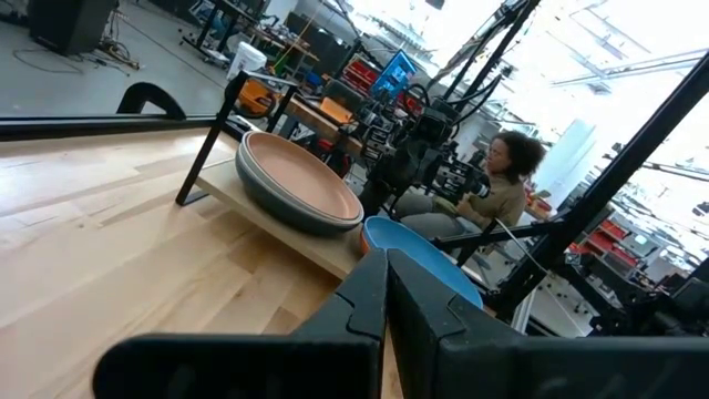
Query: Can you tell how far the pale grey-green plate at (259, 174) is from the camera? (Unit: centimeters)
Result: 43 centimeters
Query: What's the spatial distance between the pale grey-green plate at (259, 174) and point (109, 338)? (Unit: centimeters)
Result: 23 centimeters
Query: Please report the distance between the lens and point (337, 27). (Unit: centimeters)
Result: 470 centimeters
Query: Could you figure out which of point (123, 327) and point (581, 96) is farther away?
Result: point (581, 96)
Query: Which is nearer to us in this shot, point (585, 49) or point (299, 210)?
Result: point (299, 210)
